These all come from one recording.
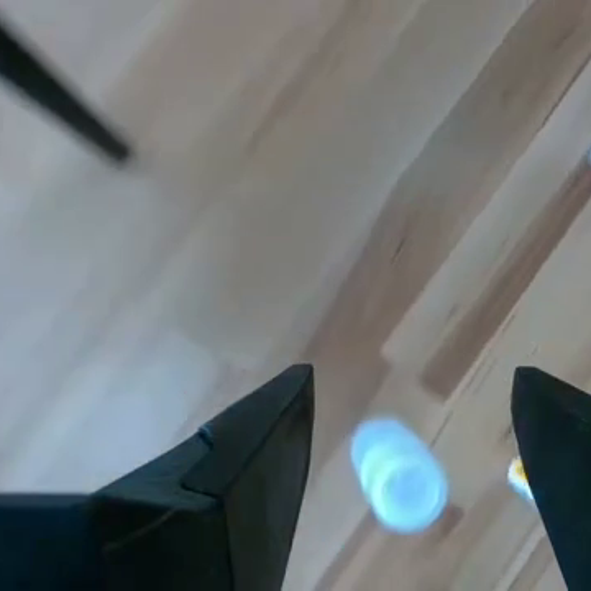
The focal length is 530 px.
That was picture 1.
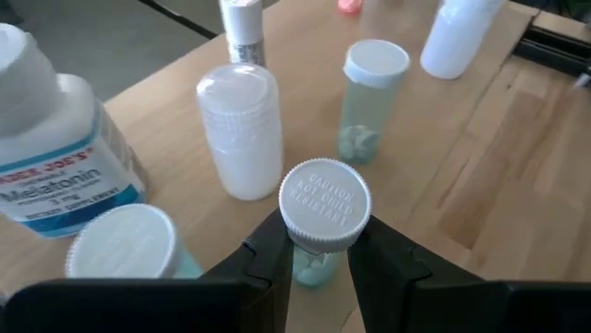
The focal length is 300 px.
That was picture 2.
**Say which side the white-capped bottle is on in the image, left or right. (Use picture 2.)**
Right.

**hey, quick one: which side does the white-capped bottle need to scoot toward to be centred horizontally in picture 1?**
Left.

